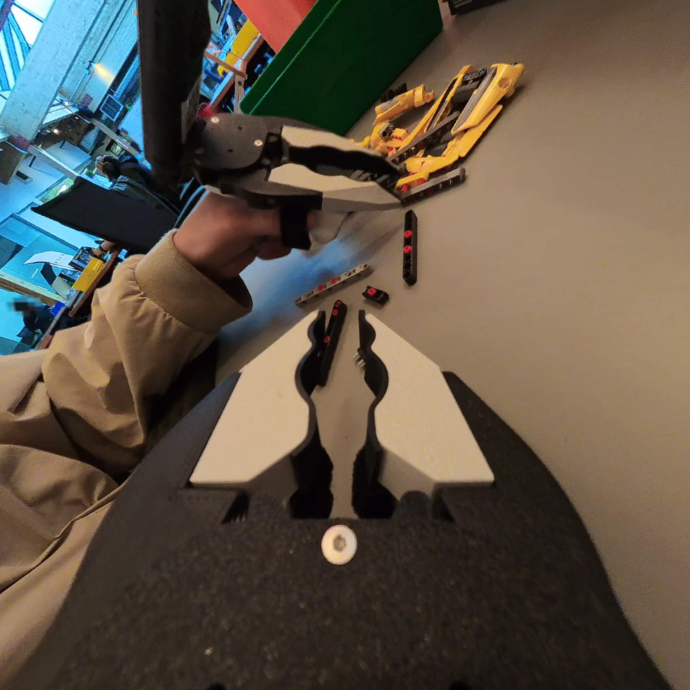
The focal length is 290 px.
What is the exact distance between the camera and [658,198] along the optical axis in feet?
0.44

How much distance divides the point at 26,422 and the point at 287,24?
769mm

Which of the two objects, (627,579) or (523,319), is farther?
(523,319)

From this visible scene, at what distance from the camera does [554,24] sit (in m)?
0.23

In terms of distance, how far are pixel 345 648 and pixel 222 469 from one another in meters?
0.04

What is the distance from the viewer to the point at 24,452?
26.0 cm

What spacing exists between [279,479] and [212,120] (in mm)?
273

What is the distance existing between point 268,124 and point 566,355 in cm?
26.8

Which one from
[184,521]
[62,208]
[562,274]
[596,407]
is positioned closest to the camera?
[184,521]

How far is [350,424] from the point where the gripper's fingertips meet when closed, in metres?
0.08

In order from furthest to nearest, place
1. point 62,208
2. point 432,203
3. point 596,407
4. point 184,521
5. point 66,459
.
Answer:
1. point 62,208
2. point 66,459
3. point 432,203
4. point 596,407
5. point 184,521

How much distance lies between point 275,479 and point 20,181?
7.72 meters

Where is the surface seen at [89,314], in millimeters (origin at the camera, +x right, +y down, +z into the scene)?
(-2848, -338, 3224)

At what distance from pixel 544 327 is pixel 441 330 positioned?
2.04 inches

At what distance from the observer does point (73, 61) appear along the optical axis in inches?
172.04

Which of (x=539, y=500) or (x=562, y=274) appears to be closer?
(x=539, y=500)

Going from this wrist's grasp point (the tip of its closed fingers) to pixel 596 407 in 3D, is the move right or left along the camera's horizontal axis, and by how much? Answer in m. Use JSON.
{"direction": "right", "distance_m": 0.102}

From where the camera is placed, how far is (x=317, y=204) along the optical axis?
0.22 meters

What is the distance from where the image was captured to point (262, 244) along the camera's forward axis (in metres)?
0.27

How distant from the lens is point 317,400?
0.22m

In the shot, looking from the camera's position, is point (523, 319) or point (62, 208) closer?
point (523, 319)

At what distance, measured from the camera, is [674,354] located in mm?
109

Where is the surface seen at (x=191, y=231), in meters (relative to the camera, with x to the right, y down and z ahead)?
(-0.135, -0.100, 0.254)

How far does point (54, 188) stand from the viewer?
4997 mm

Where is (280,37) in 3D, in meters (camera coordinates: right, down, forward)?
(-0.143, -0.684, 0.643)

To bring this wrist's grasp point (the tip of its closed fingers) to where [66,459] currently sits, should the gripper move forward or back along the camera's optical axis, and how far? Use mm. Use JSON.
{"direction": "forward", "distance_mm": 127}

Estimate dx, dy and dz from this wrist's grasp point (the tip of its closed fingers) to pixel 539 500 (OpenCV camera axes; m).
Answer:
(0.041, 0.047, -0.093)
